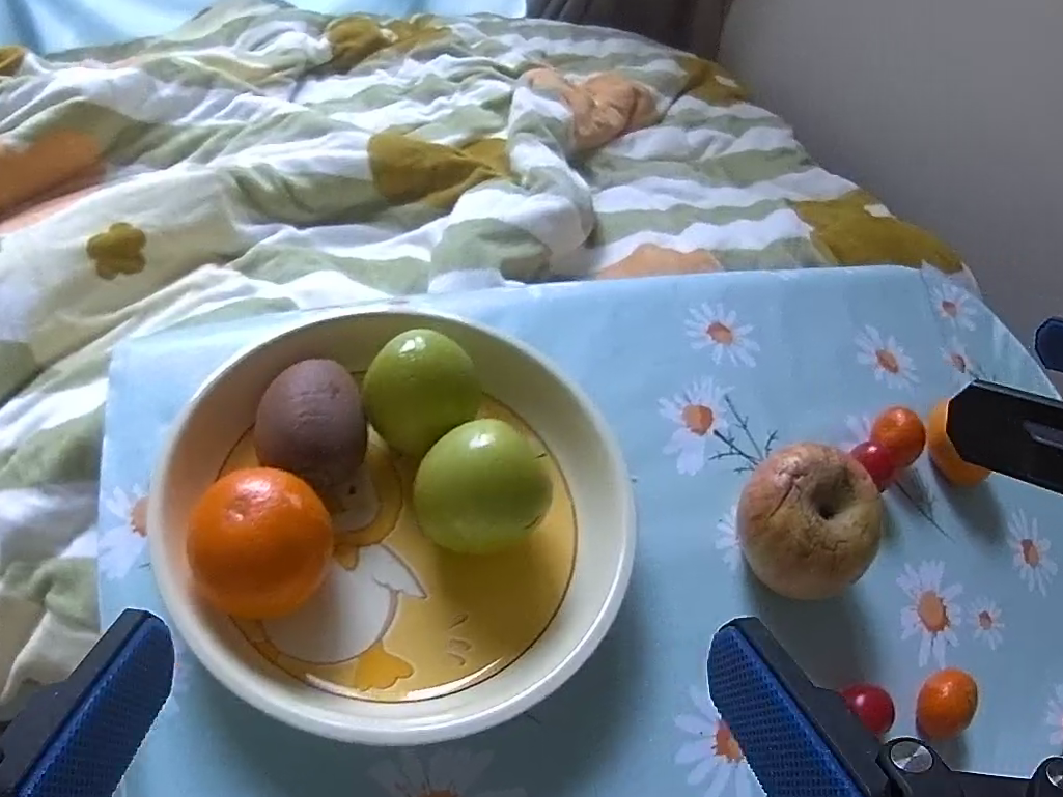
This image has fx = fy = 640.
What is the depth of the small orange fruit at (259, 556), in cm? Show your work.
Actual size: about 5.6 cm
Edges: (259, 467), (259, 619)
Apparent size = 619 - 467 = 152 px
Distance = focal length * actual size / apparent size = 640 * 5.6 / 152 = 23.6 cm
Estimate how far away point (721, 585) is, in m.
0.28
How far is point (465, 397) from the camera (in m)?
0.27
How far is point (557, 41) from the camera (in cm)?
104.6
